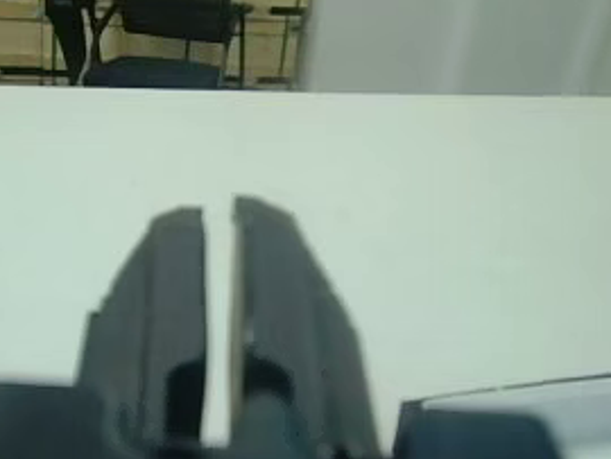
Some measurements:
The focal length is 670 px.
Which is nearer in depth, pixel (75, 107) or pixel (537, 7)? pixel (75, 107)
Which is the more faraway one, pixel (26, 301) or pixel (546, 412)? pixel (26, 301)
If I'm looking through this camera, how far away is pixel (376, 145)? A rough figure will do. 56 cm
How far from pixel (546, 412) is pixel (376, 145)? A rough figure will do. 36 cm
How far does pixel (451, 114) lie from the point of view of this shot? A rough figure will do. 69 cm
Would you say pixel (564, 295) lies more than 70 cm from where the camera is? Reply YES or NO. NO
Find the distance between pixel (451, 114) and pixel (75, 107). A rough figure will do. 36 cm
